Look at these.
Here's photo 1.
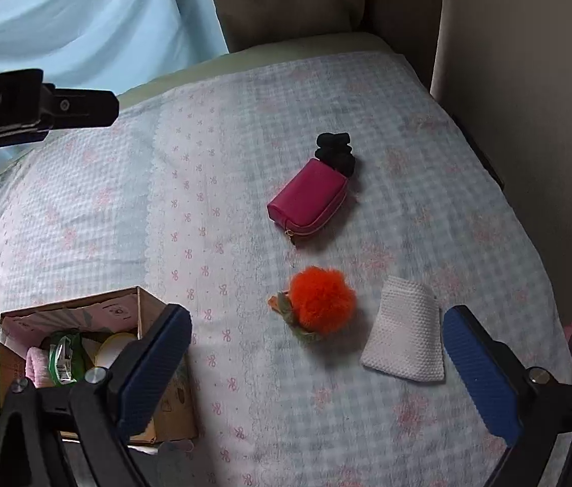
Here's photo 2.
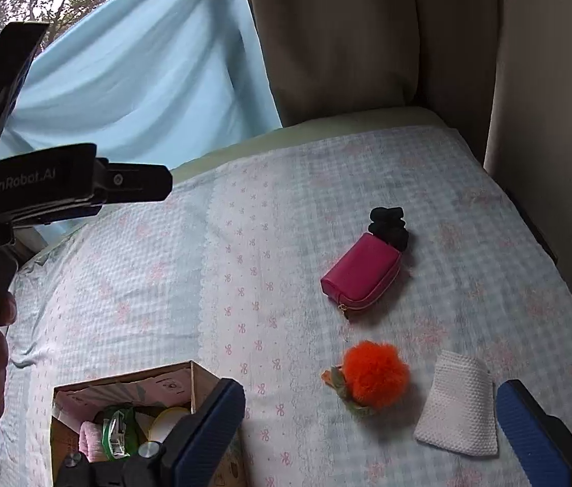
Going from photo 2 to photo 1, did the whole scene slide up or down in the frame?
up

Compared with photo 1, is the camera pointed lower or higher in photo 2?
higher

